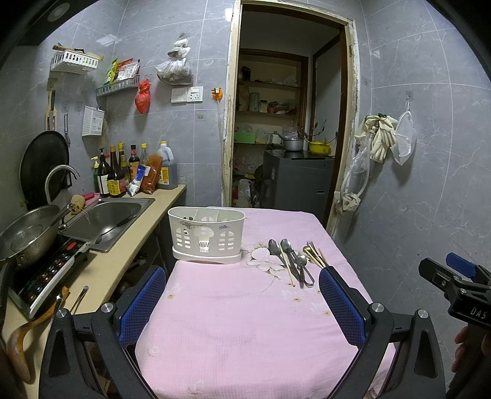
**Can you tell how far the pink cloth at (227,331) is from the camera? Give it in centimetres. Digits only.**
29.9

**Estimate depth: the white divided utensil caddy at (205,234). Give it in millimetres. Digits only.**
439

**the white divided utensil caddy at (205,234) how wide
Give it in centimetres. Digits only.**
17.7

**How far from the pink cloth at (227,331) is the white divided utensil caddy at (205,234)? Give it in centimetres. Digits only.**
22.7

